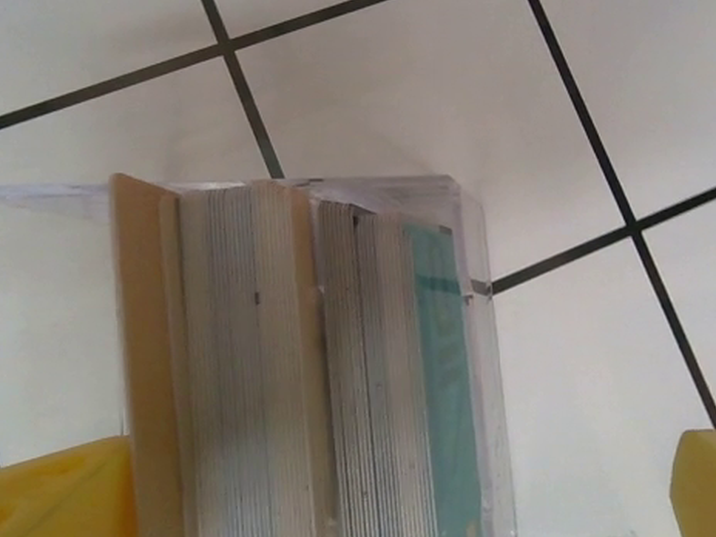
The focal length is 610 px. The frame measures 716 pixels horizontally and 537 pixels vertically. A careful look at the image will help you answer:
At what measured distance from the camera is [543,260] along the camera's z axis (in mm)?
190

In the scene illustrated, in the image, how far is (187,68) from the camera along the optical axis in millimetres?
187

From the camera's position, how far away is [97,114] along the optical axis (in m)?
0.184

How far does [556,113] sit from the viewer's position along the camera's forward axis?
0.193m

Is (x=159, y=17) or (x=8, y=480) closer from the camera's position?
(x=8, y=480)

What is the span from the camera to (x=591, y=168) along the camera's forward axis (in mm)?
193

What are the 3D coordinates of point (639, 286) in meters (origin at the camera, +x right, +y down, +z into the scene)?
(0.091, 0.006, 0.191)

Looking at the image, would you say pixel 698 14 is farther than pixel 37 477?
Yes

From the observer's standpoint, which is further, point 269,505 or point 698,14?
point 698,14

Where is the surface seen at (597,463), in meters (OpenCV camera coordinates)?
(0.074, 0.060, 0.186)

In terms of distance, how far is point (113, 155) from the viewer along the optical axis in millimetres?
184

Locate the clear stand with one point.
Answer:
[0, 327]

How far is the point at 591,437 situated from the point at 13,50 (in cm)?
21.0

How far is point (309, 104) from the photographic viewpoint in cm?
18.8

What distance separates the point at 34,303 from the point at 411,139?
0.120 metres

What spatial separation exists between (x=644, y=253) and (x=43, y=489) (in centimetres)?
17.7

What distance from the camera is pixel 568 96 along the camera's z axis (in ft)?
0.636

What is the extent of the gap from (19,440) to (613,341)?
0.177 m
